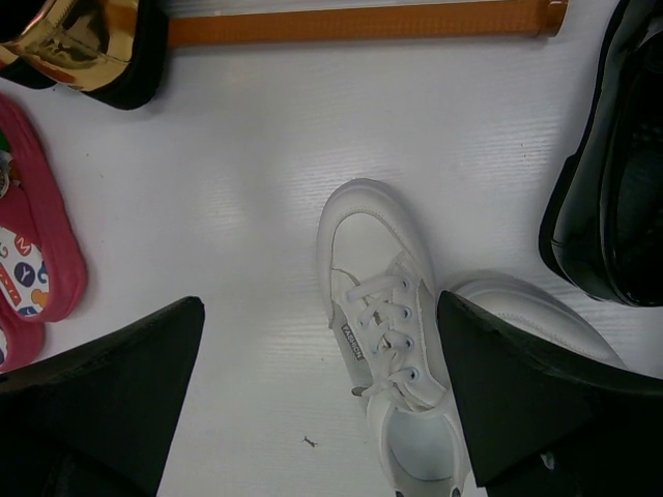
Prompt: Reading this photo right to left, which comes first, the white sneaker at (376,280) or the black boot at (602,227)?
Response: the black boot

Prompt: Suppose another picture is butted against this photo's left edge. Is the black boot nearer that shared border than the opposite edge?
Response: no

